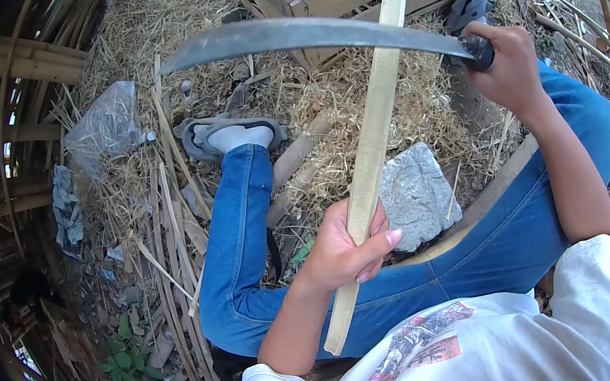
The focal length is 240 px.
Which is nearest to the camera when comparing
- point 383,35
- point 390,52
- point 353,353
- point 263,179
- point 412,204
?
point 383,35

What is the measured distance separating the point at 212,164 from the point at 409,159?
21.37 inches

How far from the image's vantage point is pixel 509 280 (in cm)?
26.7

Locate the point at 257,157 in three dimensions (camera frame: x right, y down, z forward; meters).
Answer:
(-0.104, -0.071, 0.519)

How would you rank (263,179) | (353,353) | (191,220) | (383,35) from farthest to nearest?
(191,220), (263,179), (353,353), (383,35)

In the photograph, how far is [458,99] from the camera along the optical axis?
0.511 m

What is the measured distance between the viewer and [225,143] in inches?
21.41

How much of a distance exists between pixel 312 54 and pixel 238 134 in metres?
0.255

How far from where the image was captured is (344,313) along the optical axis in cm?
26.2

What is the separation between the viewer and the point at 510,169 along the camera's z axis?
47.4 cm

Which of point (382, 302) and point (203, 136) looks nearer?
point (382, 302)

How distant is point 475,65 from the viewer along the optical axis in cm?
16.8

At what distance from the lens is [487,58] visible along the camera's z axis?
15.5 centimetres

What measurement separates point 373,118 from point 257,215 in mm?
342

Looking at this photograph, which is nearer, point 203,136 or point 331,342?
point 331,342

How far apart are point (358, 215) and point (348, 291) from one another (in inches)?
3.60

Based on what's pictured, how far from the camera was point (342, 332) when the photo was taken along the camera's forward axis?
268 mm

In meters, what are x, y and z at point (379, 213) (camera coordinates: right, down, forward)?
(0.072, 0.022, 0.228)

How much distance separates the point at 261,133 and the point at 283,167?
0.316ft

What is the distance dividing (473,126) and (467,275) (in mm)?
415

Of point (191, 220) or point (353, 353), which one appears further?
point (191, 220)

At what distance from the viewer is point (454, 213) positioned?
0.454 meters

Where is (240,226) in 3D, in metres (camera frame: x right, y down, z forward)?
(-0.125, 0.070, 0.458)
